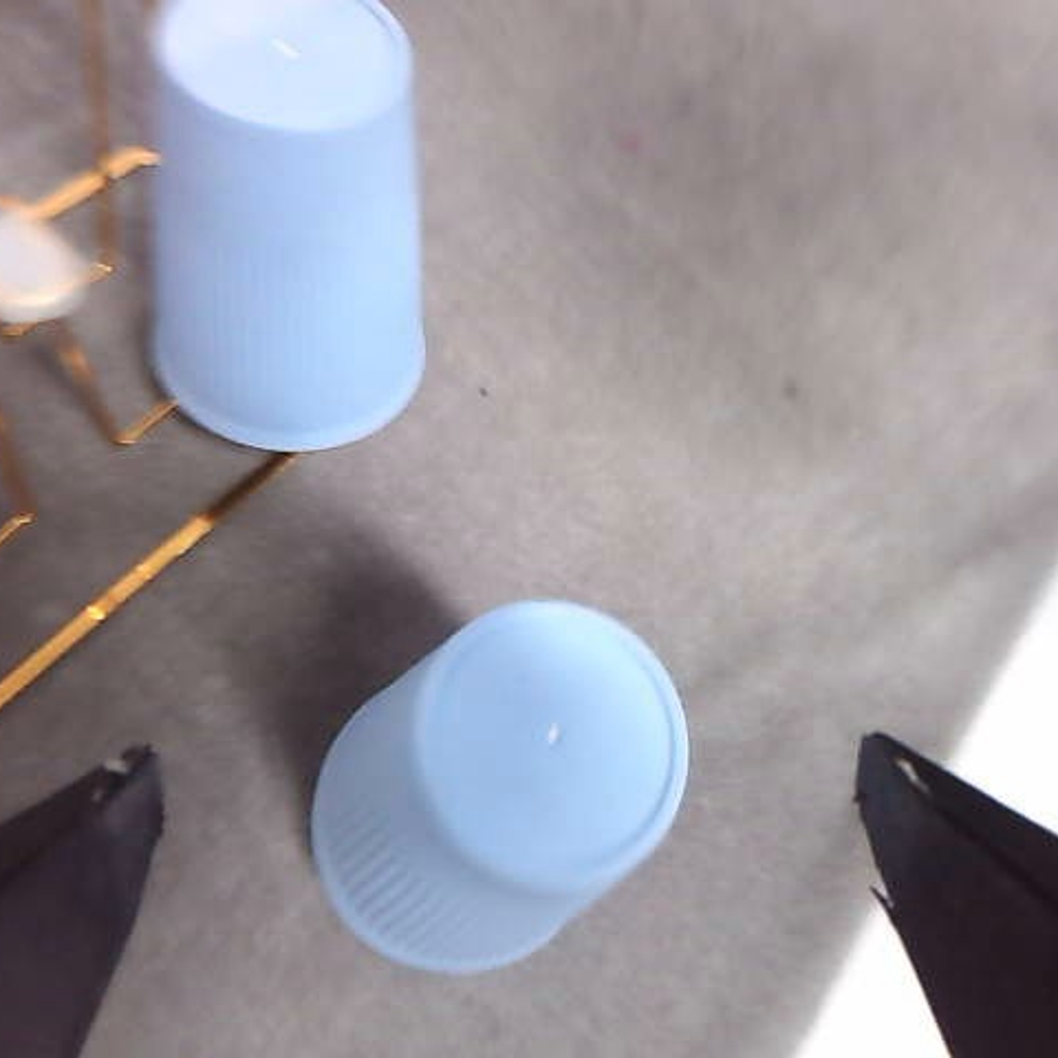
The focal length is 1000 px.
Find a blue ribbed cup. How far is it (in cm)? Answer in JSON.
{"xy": [287, 254], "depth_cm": 24.2}
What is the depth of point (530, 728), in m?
0.195
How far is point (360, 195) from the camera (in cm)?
23.8
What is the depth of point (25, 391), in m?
0.335
